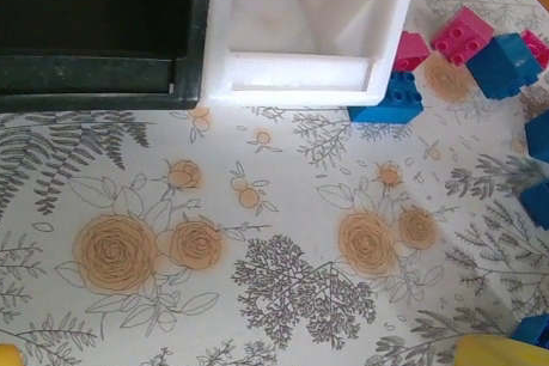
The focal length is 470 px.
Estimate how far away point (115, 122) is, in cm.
25.5
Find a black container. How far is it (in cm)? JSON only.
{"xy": [24, 36], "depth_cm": 25.4}
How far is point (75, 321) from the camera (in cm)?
21.0
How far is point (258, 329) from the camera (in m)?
0.237
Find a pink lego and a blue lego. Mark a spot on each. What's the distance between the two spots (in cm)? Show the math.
Pink lego: pixel (468, 34), depth ≈ 35.4 cm
Blue lego: pixel (505, 66), depth ≈ 35.6 cm
Difference in the image plane ≈ 3.8 cm
Depth difference = 35.6 − 35.4 = 0.2 cm
Straight-line distance = √(difference in the image plane² + depth difference²) = √(3.8² + 0.2²) = 3.8 cm
